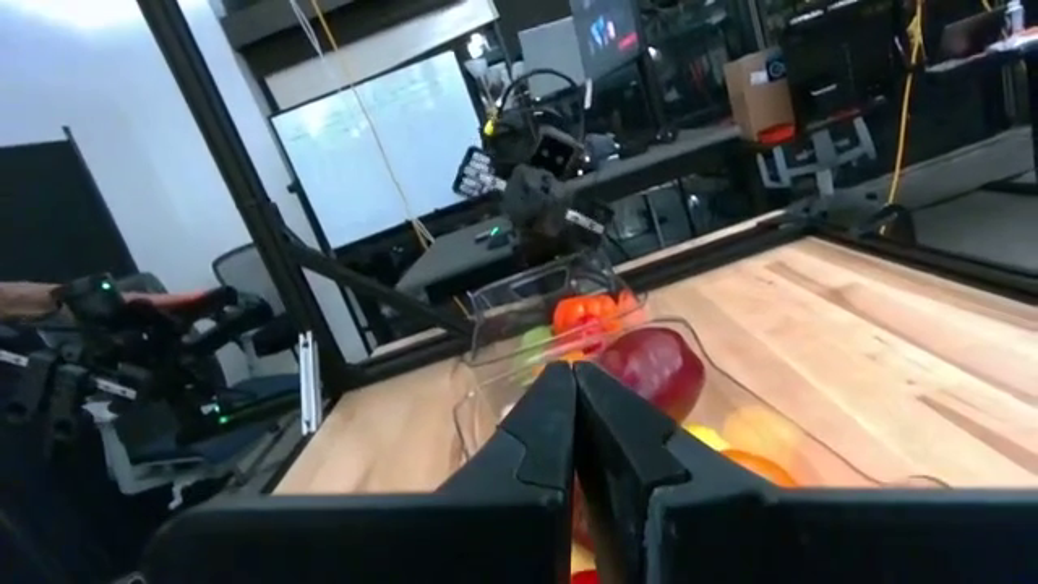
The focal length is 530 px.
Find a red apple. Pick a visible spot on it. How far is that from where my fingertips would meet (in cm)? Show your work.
Where the fingertips would meet: pixel (579, 384), depth: about 10.9 cm
Red apple: pixel (651, 359), depth: about 32.2 cm
Ahead = object depth - fingertip depth = 32.2 - 10.9 = 21.3 cm
Right of the fingertips: about 6.4 cm
Down from the fingertips: about 2.1 cm
Total distance = sqrt(ahead^2 + right^2 + down^2) = sqrt(21.3^2 + 6.4^2 + 2.1^2) = 22.3 cm
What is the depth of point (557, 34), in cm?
262.7
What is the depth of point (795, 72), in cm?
213.3
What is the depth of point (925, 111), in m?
2.994
